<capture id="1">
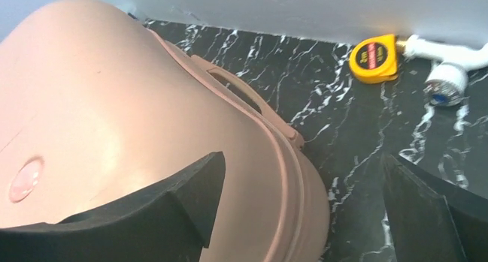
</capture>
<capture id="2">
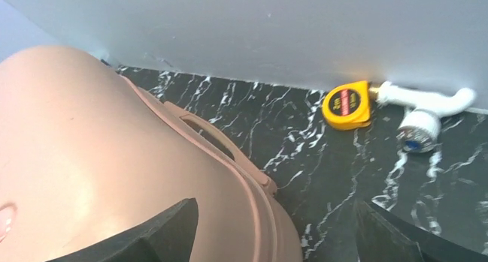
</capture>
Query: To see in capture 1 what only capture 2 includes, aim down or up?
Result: Up
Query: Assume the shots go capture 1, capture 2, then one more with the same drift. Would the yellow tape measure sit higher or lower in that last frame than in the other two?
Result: Lower
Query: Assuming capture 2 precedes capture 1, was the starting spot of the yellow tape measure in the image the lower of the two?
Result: Yes
